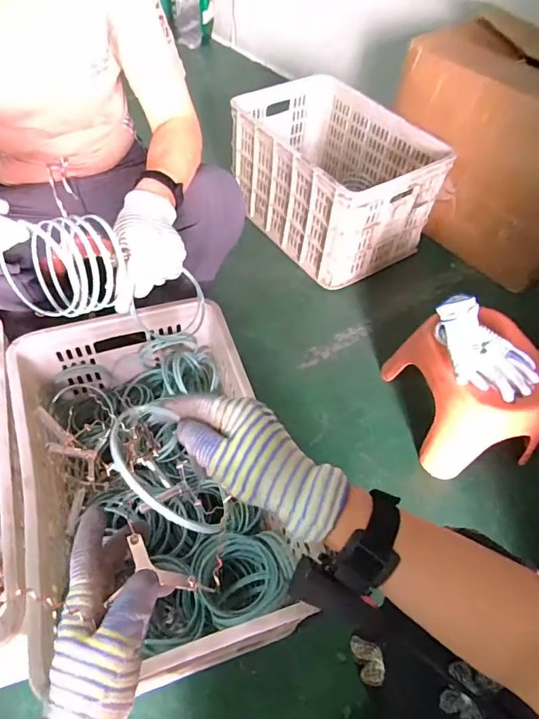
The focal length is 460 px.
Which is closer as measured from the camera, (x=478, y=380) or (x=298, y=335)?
(x=478, y=380)

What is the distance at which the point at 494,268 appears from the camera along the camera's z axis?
1256 millimetres

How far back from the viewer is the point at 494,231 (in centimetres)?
124.5

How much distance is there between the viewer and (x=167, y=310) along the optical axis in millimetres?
814

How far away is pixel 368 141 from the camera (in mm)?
1431

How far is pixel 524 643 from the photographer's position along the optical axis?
0.30 metres

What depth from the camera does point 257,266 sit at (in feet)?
4.42

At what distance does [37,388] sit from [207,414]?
0.55 meters

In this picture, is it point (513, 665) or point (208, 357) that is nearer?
point (513, 665)

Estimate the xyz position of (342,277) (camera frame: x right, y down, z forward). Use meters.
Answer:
(0.196, -0.219, 1.289)

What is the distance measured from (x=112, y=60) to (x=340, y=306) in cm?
76.2

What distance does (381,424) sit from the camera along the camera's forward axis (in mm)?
1011

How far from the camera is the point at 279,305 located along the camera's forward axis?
49.61 inches

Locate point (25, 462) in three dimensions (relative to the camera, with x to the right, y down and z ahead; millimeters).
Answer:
(-339, 143, 601)

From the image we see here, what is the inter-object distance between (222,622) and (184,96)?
81.8 cm

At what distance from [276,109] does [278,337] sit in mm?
731

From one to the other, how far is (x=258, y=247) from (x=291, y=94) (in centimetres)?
46.3

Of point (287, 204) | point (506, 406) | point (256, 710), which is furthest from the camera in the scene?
point (287, 204)

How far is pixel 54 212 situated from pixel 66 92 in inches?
8.59

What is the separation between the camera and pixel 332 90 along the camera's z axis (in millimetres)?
1471

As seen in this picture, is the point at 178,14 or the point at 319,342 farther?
the point at 178,14

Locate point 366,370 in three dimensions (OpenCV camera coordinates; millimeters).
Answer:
(218, 30, 1070)

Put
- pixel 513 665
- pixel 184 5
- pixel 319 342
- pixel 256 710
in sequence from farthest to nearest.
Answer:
pixel 184 5
pixel 319 342
pixel 256 710
pixel 513 665
